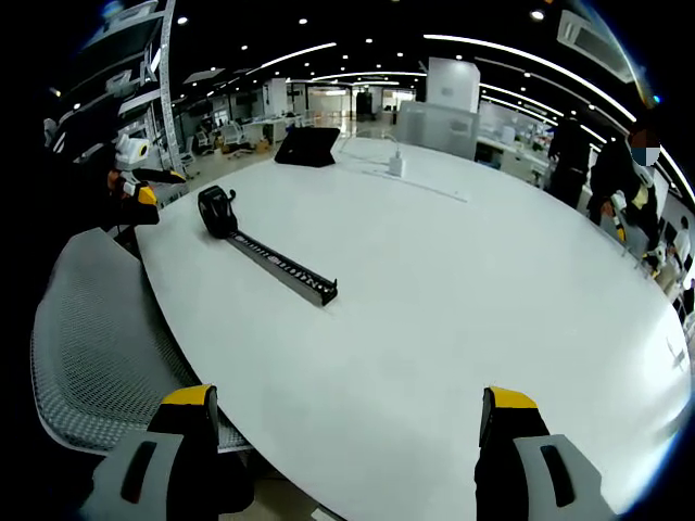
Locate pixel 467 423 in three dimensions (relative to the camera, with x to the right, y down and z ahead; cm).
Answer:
(9.9, 12.6, 14.7)

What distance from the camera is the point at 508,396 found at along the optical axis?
0.079 meters

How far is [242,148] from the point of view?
352.0 centimetres

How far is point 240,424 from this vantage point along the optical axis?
14.6 centimetres

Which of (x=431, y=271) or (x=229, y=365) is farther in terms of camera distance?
(x=431, y=271)

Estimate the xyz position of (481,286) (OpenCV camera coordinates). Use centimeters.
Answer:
(16.8, 1.4, 26.2)

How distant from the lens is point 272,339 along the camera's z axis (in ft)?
0.698

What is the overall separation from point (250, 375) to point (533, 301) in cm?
35.1

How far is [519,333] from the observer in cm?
20.7

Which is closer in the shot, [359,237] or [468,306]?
[468,306]

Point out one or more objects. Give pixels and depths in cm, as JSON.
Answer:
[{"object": "white tabletop", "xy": [467, 282], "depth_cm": 26.6}]

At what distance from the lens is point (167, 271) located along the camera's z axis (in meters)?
0.286

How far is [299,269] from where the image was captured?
281 mm

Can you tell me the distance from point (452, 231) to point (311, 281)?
9.59 inches

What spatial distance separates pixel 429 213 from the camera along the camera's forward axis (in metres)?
0.391

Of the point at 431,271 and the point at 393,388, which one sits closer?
the point at 393,388

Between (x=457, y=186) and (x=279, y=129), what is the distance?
4.164m

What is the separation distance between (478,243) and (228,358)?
1.236 feet
